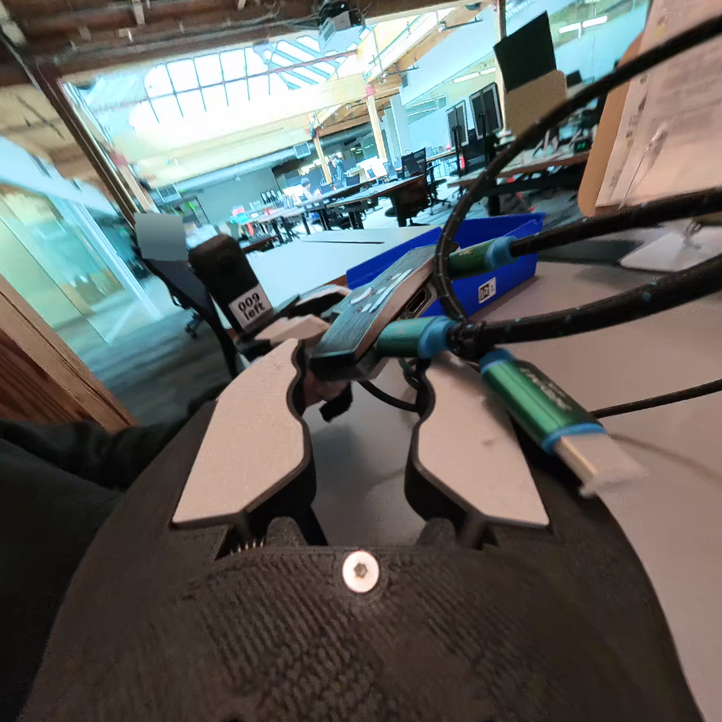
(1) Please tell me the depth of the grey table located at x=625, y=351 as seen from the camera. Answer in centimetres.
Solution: 33.3 centimetres or so.
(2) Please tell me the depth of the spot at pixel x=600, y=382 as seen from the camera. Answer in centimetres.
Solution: 30.7 centimetres or so.
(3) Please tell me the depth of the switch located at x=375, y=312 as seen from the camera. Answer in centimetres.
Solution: 13.5 centimetres or so.
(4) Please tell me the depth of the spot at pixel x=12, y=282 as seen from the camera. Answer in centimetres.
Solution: 360.9 centimetres or so.
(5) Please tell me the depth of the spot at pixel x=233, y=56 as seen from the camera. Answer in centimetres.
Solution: 460.7 centimetres or so.
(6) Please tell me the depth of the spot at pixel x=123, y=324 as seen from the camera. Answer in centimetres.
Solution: 482.2 centimetres or so.
